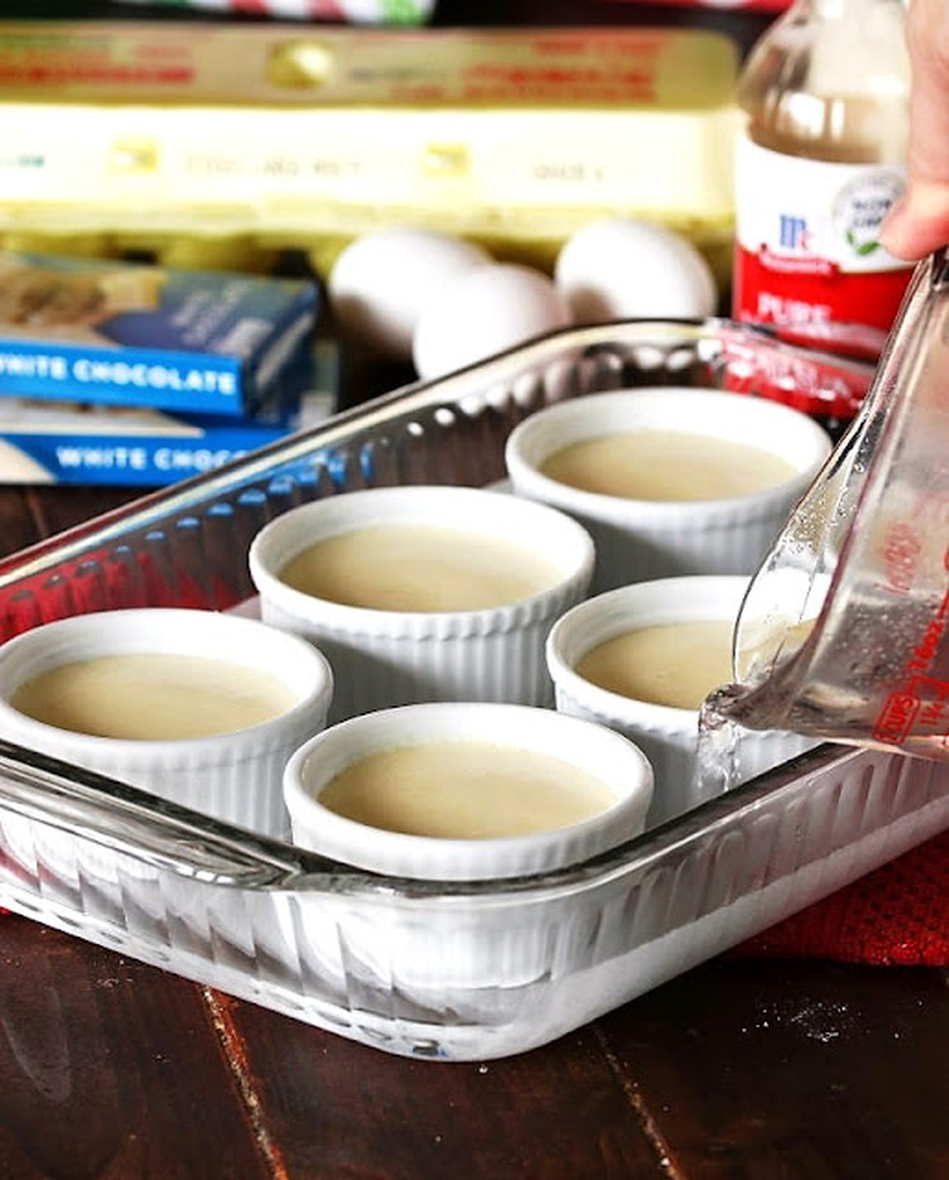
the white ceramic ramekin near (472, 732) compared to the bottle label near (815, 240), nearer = the white ceramic ramekin
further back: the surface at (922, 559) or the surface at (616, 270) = the surface at (616, 270)
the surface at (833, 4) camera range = 1081 mm
